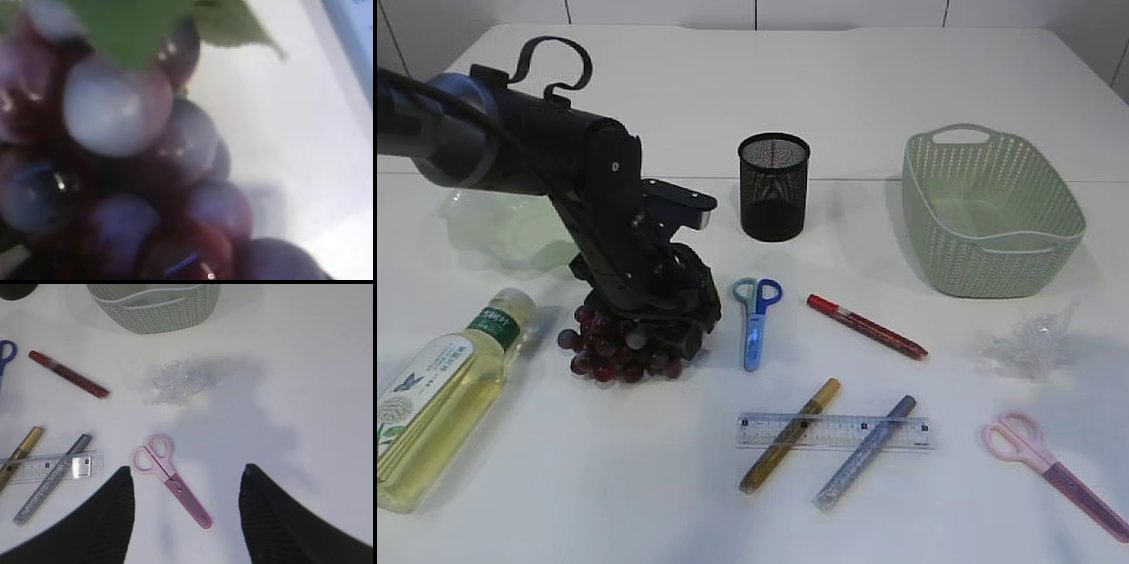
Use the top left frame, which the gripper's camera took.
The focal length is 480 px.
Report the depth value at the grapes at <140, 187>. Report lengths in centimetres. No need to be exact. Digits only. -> 9
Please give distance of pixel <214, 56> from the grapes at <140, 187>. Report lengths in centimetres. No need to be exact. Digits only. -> 6
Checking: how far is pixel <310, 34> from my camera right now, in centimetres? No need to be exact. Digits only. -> 13
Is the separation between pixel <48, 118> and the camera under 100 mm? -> Yep.
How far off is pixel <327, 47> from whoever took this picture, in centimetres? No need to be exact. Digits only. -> 13
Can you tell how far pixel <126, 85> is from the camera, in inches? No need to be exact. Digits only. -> 3
